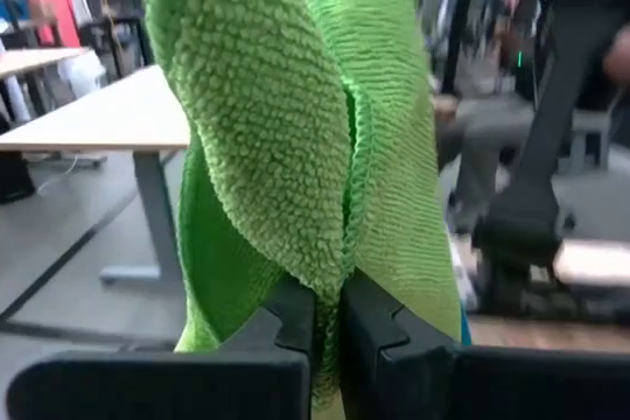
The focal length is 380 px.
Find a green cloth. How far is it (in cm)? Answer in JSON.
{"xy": [309, 203], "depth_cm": 8.6}
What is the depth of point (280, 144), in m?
0.08
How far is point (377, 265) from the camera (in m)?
0.11
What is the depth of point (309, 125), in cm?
8.2
